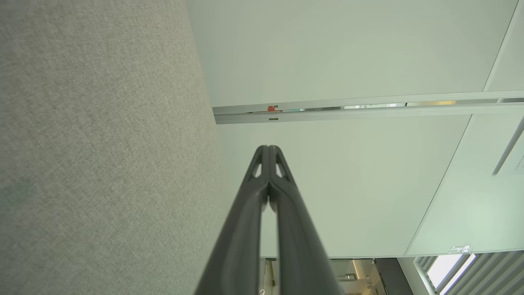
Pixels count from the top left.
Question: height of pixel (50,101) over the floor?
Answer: Its height is 0 mm.

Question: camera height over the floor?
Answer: The camera is at 149 mm.

